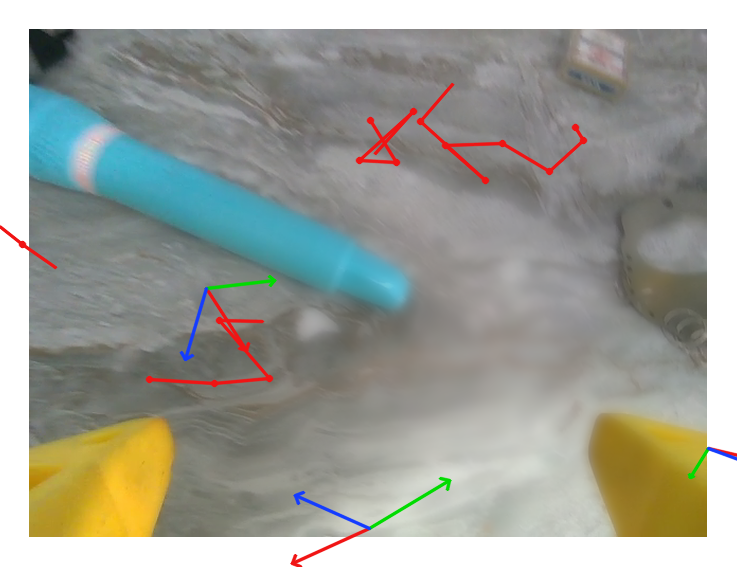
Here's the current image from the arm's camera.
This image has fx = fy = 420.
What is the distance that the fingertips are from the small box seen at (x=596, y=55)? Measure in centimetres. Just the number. 43.7
